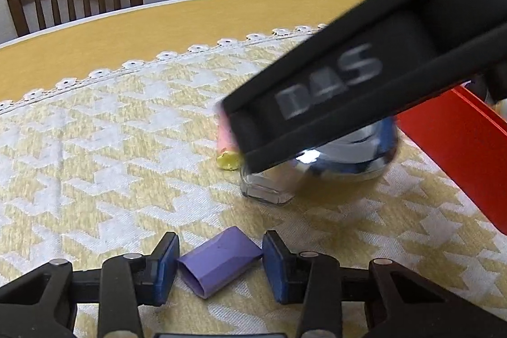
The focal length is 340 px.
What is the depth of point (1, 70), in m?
0.338
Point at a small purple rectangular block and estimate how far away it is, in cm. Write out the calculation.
Pixel: (222, 258)
Endpoints: (186, 283), (249, 238)
Size in the image = √((249 − 186)² + (283 − 238)²) = 77 px
Actual size ≈ 3.8 cm
Distance = focal length × actual size ÷ size in the image = 340 × 3.8 ÷ 77 = 16.8 cm
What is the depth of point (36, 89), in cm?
29.7
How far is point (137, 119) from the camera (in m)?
0.257
